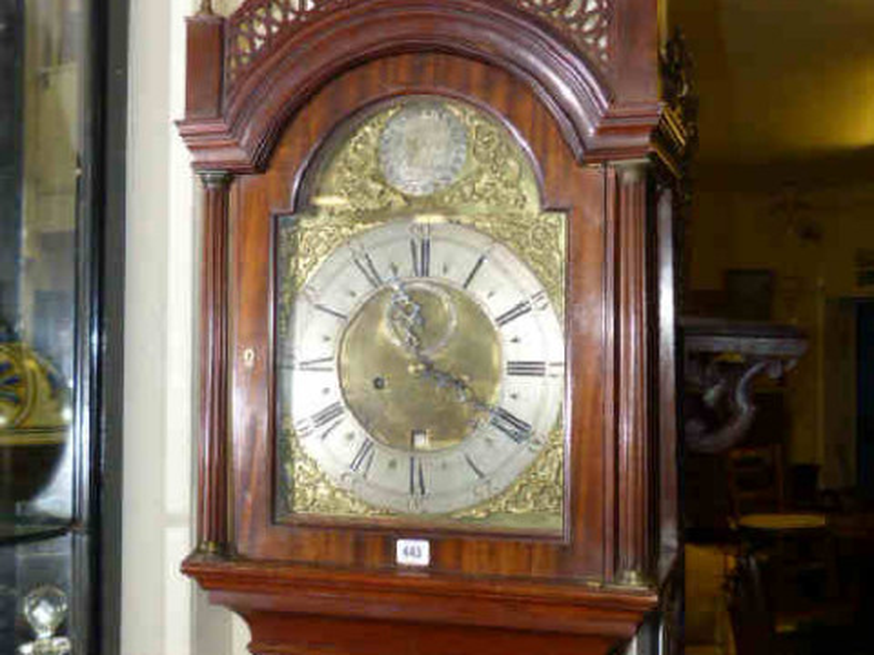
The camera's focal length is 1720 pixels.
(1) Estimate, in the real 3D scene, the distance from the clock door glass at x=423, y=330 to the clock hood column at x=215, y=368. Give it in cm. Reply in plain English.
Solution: The direct distance between the clock door glass at x=423, y=330 and the clock hood column at x=215, y=368 works out to 22.5cm.
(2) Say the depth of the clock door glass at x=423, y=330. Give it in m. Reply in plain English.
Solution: The clock door glass at x=423, y=330 is at a depth of 1.752m.
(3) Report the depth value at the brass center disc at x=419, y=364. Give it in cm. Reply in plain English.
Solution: The brass center disc at x=419, y=364 sits 175.2cm from the camera.
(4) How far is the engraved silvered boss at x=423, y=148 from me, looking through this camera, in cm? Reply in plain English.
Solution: The depth of the engraved silvered boss at x=423, y=148 is 175.4cm.
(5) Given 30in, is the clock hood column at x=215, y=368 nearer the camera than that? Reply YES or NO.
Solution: NO.
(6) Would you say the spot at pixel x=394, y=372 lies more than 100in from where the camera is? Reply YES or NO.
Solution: NO.
